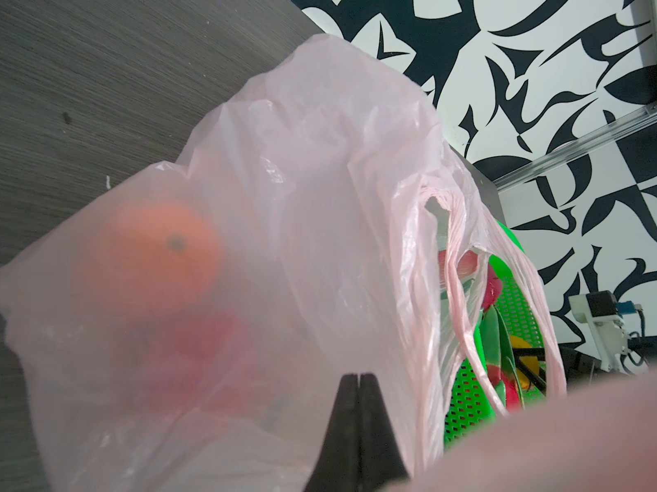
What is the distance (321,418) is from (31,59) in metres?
0.30

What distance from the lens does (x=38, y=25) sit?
0.22 metres

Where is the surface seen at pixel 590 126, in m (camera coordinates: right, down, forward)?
(0.709, -0.302, 0.665)

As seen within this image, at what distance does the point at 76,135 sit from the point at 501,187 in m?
1.00

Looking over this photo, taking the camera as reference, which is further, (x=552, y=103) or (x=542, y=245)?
(x=542, y=245)

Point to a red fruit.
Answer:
[207, 354]

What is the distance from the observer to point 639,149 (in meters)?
0.61

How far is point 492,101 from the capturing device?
2.015ft

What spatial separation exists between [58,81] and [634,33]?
0.88 metres

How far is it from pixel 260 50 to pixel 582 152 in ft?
2.87

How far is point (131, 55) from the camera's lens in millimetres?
252

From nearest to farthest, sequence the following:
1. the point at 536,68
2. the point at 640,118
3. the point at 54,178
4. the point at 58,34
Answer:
the point at 54,178
the point at 58,34
the point at 536,68
the point at 640,118

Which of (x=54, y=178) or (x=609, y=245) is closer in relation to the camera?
(x=54, y=178)

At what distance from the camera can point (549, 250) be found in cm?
72.8

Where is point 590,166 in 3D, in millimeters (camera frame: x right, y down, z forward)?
(727, -206, 685)

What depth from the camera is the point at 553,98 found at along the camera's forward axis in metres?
0.60

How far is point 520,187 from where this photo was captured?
82.3cm

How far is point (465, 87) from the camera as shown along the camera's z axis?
58.5cm
